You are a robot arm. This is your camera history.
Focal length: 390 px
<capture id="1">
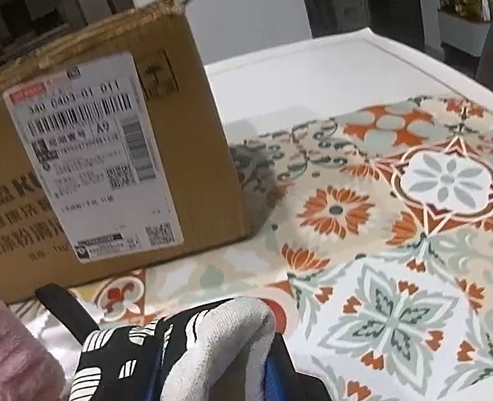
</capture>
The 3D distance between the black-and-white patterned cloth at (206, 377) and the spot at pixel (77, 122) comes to 0.155 meters.
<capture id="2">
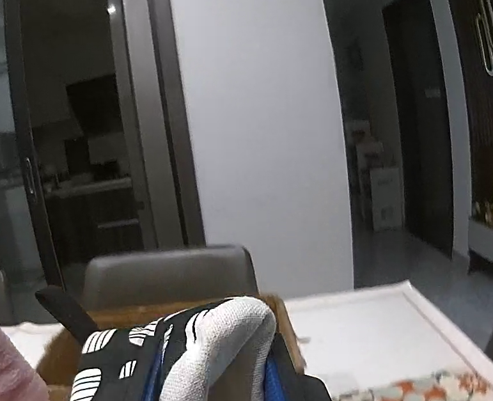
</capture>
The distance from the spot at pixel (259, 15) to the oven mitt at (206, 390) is 1.503 meters.
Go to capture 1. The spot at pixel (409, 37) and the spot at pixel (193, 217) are 3.033 meters apart.
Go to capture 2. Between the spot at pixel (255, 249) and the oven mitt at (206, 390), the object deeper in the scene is the spot at pixel (255, 249).
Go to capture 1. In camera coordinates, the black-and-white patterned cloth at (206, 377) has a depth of 0.086 meters.
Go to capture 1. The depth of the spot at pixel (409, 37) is 2.672 meters.
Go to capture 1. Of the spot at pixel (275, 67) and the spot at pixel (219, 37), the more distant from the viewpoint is the spot at pixel (219, 37).
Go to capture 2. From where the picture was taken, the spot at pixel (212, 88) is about 1.430 meters away.
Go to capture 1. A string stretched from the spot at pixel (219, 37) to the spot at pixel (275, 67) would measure 0.911 meters.
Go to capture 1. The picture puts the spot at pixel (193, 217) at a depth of 0.239 meters.
